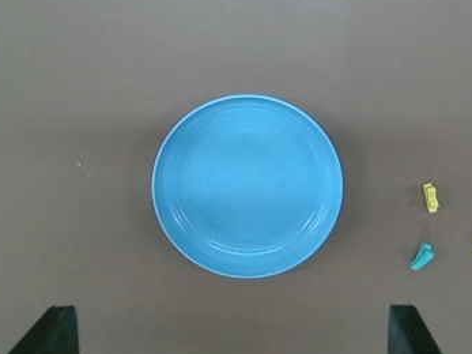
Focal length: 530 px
gripper advance needed to reach the blue plate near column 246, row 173 (millimetres) = 402
